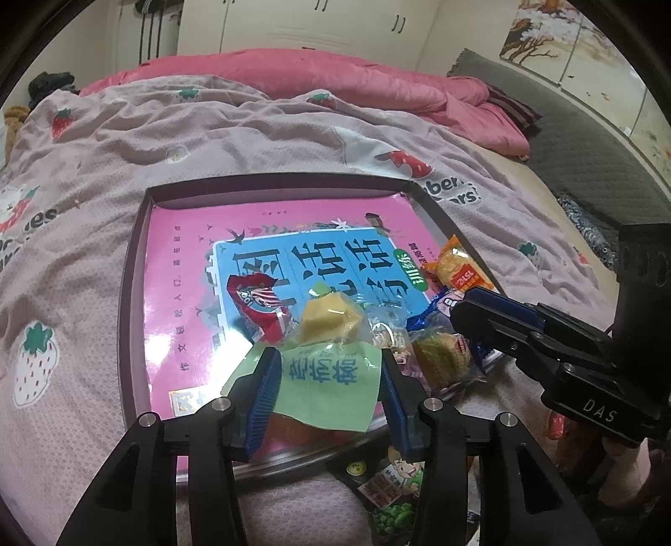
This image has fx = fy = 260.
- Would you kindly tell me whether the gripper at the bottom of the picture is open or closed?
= Open, at least partly
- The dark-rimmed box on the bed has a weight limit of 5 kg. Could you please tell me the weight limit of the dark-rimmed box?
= 5 kg
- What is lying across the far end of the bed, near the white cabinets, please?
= A pink quilt
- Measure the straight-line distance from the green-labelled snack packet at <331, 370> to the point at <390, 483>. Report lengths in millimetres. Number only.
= 79
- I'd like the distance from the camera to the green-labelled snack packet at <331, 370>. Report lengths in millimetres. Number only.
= 111
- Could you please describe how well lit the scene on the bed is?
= The scene is fairly well lit, with some bright glare on the glossy pink surface.
